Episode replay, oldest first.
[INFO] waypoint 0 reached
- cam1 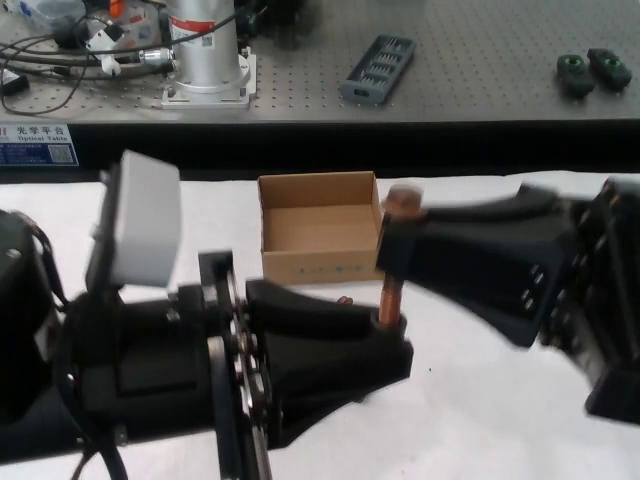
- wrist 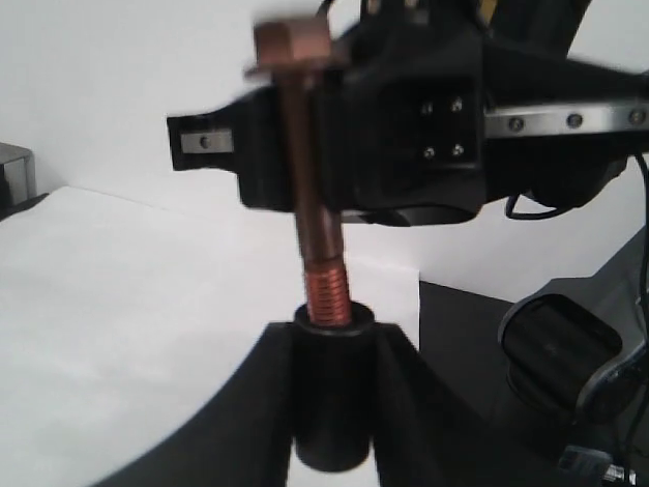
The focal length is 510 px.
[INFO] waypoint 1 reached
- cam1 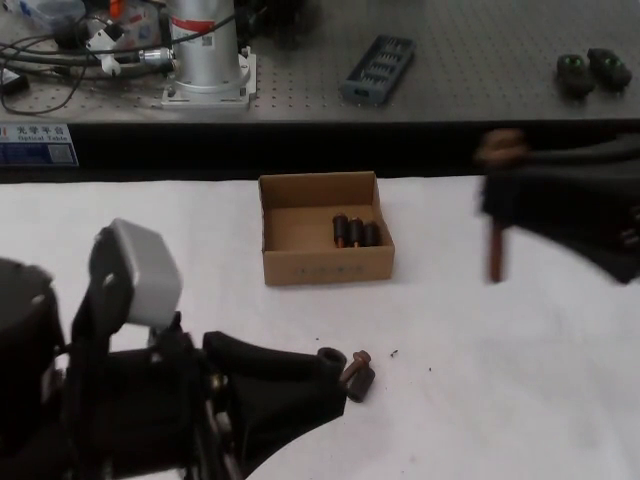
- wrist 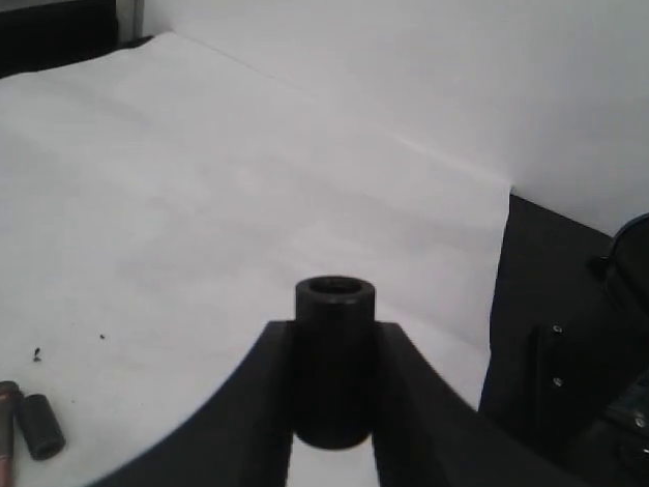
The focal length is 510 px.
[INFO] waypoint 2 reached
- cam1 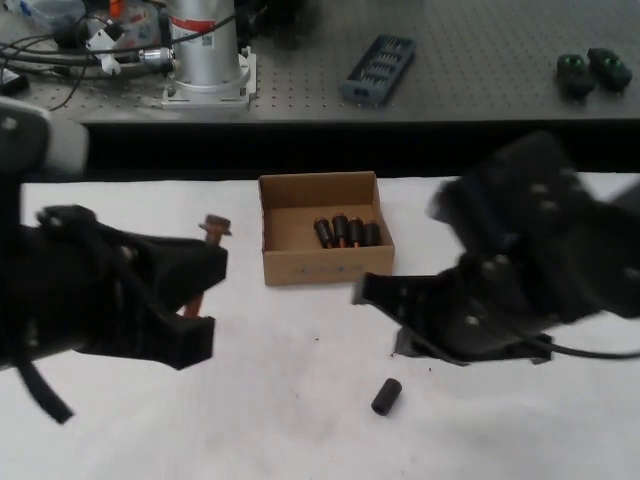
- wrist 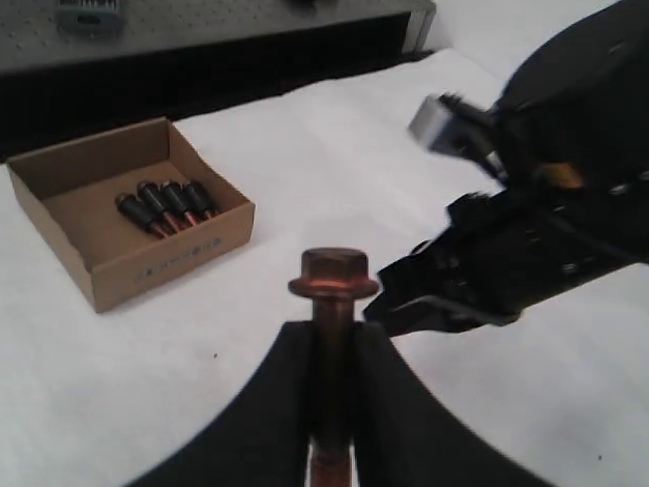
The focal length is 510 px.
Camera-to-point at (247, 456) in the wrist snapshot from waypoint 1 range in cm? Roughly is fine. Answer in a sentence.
It's 7 centimeters away.
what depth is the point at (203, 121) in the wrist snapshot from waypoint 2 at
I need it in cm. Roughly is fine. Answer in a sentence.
The depth is 61 centimeters.
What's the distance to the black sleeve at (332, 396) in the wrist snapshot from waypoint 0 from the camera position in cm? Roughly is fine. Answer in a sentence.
It's roughly 11 centimeters from the lens.
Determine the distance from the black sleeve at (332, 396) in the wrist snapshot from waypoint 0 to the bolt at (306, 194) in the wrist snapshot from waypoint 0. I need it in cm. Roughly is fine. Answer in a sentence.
It's about 4 centimeters.
